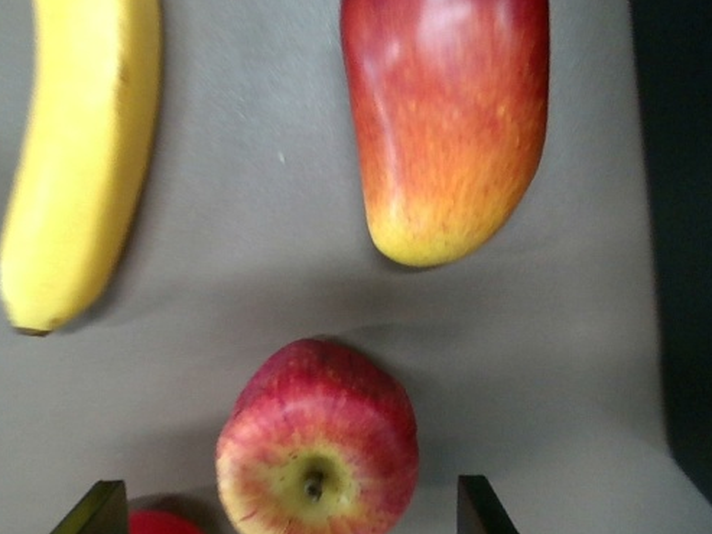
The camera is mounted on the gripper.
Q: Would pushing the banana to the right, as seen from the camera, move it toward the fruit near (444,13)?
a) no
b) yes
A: b
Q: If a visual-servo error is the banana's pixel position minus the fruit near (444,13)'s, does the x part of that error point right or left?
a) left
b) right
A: a
